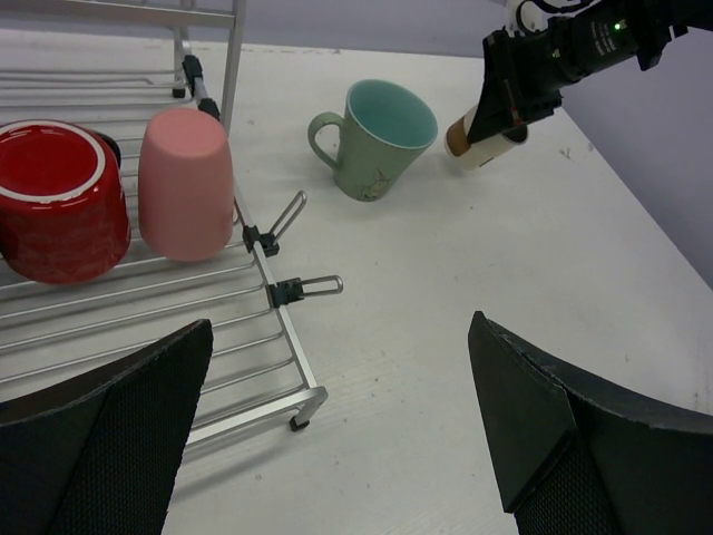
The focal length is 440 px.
If a background remover erased everything farther away than the nearer of the pink cup and the pale green mug at pixel (387, 127), would the pink cup survive? Answer: yes
To slide the pink cup to the nearest side edge of the photo, which way should it move, right or left? Answer: left
Of the pink cup and the pale green mug at pixel (387, 127), is the pale green mug at pixel (387, 127) the one that isn't nearer the camera? Answer: yes
If you flipped this picture across its horizontal axis, on which side of the pale green mug at pixel (387, 127) would the red mug at pixel (65, 229) be: right or left? Answer: left
